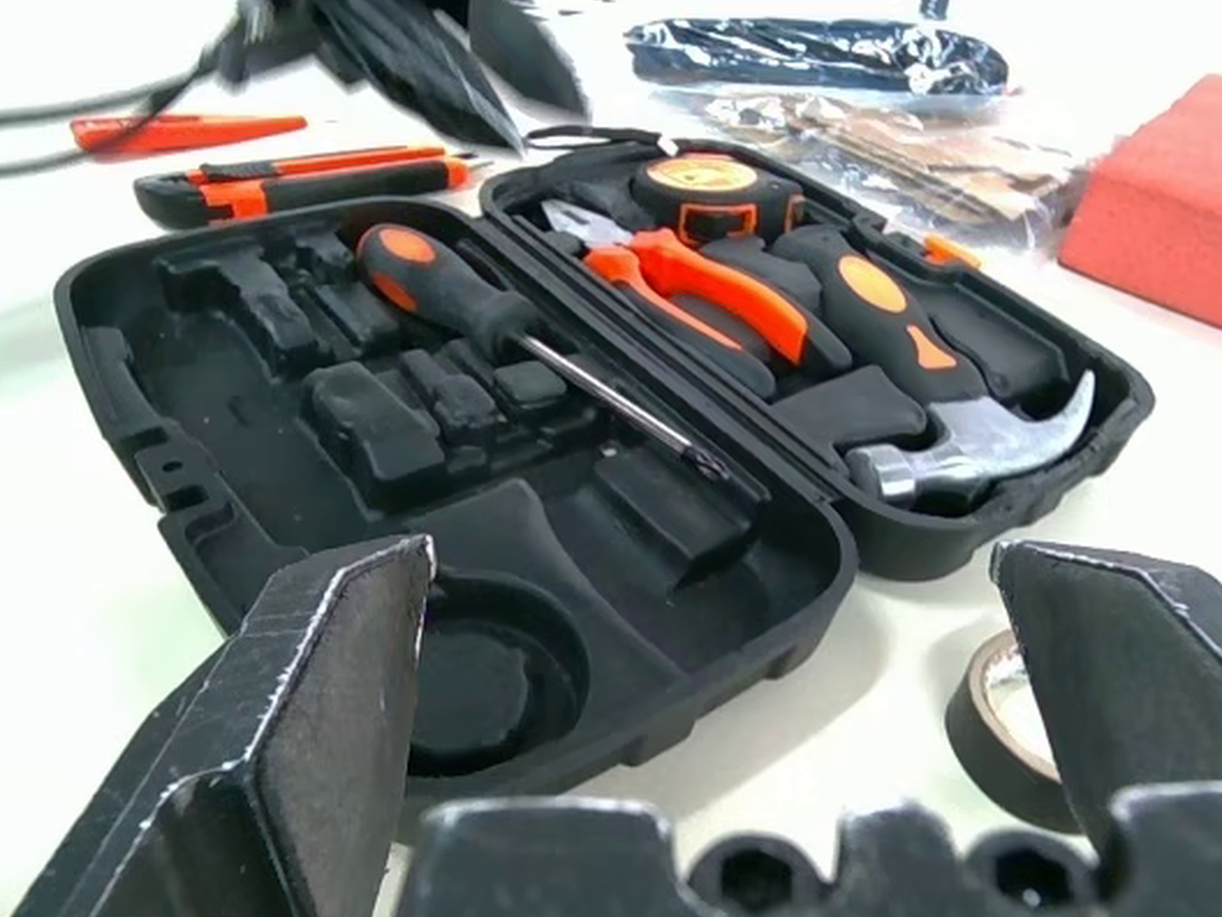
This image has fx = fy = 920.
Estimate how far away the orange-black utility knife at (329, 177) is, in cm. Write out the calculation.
Real size ≈ 13.9 cm
Opposite edges: (141, 205), (462, 158)
Size in pixels = sqrt((462 - 141)^2 + (205 - 158)^2) = 324 px
Distance = focal length * real size / size in pixels = 920 * 13.9 / 324 = 39.5 cm
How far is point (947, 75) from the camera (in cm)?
48.3
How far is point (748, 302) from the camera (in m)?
0.319
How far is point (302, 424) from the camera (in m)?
0.270
